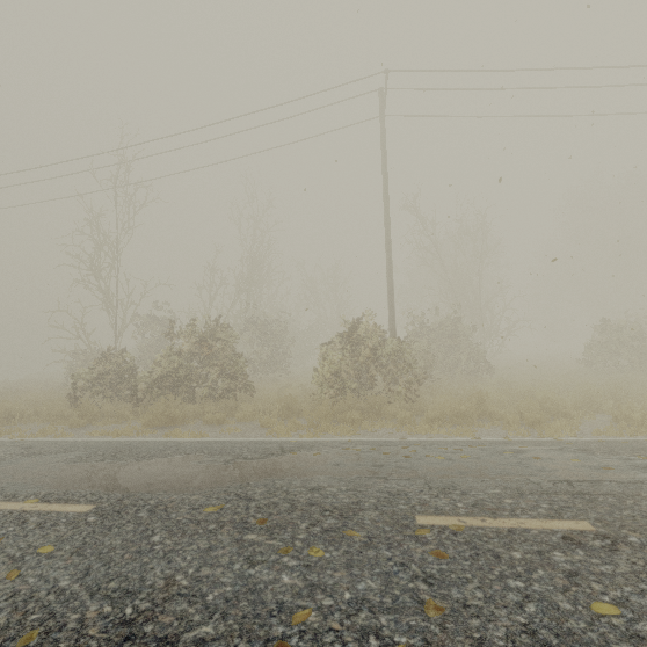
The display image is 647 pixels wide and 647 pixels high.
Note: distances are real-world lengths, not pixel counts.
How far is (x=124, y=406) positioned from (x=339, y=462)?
9.22 meters

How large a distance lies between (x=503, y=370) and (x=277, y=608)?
21863 millimetres

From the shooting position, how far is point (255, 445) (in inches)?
265

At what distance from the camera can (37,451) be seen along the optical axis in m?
6.69

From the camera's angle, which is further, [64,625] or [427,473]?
[427,473]

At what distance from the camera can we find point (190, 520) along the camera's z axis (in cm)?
358

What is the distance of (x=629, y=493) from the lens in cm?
399

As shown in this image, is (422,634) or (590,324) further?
(590,324)

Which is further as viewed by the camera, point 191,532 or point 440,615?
point 191,532

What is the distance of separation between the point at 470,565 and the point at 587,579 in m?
0.75

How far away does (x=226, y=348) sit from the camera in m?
13.3

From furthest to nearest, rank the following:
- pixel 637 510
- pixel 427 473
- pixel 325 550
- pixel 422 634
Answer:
pixel 427 473 → pixel 637 510 → pixel 325 550 → pixel 422 634

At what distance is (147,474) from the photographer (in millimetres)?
5043

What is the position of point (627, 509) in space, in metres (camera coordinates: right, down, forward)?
(2.92, 1.81, 3.60)

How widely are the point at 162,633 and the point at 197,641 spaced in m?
0.25

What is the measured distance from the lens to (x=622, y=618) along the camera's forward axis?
2.20 meters

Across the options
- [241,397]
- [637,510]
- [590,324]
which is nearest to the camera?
[637,510]

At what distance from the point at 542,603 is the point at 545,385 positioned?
1224 cm

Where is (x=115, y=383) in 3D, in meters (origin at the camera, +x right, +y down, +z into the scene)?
(-7.99, 2.33, 13.78)

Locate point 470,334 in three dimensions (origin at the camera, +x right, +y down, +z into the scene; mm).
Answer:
(7074, 621, 18322)

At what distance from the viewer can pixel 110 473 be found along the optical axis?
16.9 ft

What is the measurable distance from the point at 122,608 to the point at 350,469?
10.6ft

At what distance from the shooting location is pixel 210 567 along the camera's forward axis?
2782 mm
